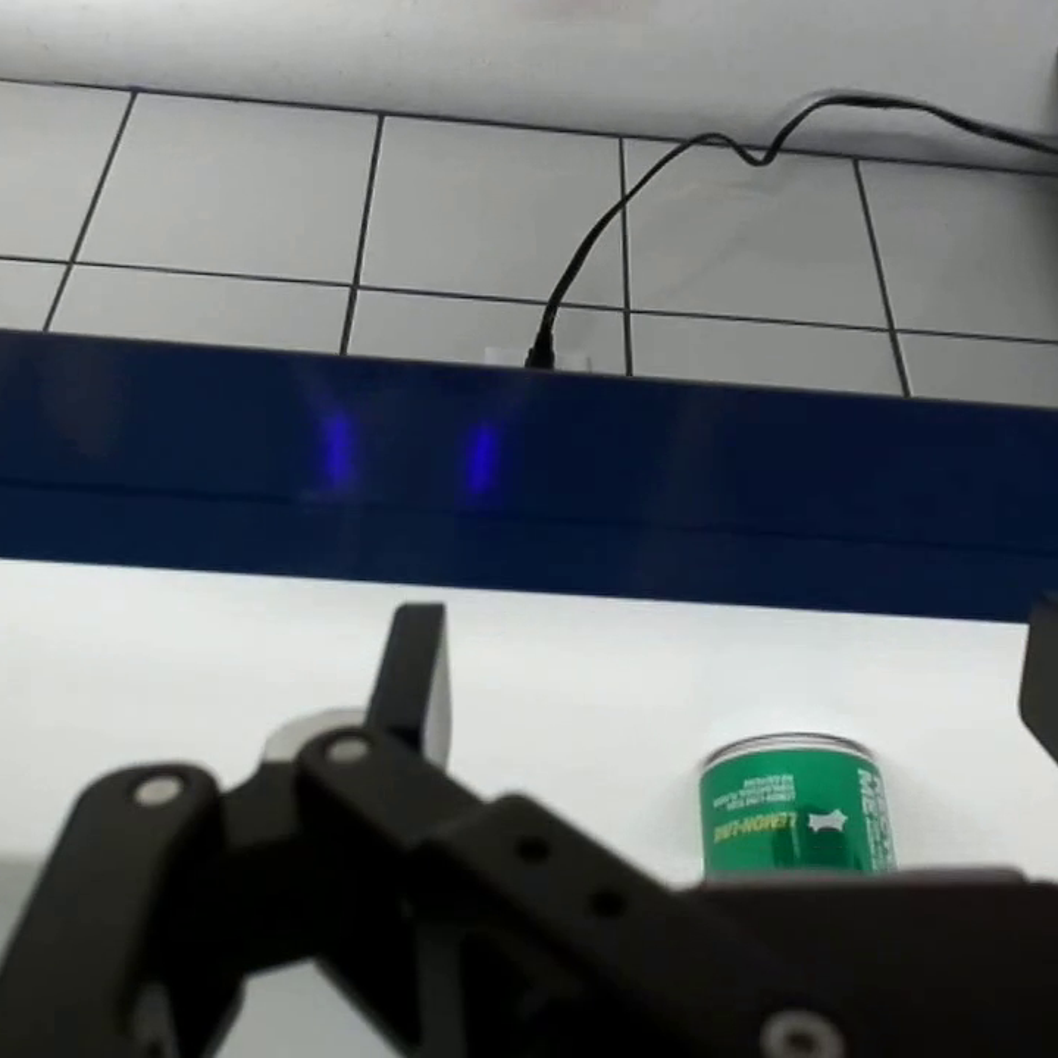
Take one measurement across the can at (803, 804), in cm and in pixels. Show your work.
Physical size ≈ 5.8 cm
Endpoints: (700, 808), (886, 801)
Size in the image = √((886 − 700)² + (808 − 801)²) = 186 px
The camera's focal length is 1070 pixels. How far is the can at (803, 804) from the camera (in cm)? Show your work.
Distance = focal length × physical size / size in the image = 1070 × 5.8 / 186 = 33.4 cm
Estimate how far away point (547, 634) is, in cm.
28.1
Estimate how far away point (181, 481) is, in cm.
27.1
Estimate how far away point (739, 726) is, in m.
0.32
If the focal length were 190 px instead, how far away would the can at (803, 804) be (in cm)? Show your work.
Distance = focal length × physical size / size in the image = 190 × 5.8 / 186 = 5.9 cm
